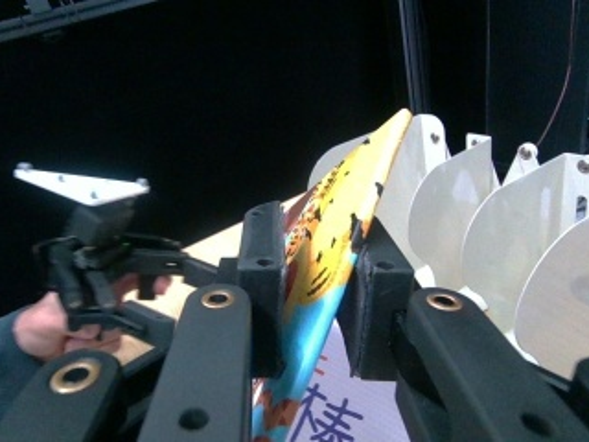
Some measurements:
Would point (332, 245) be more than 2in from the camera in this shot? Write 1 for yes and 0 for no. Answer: 1
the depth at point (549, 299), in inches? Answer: 8.1in or so.
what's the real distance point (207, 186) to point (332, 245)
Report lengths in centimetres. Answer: Around 112.3cm, point to point.
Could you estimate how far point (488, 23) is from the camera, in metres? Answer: I'd say 1.204m.
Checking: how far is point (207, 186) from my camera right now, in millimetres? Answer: The camera is 1181mm from point (207, 186).
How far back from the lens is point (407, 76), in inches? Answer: Close to 55.2in.
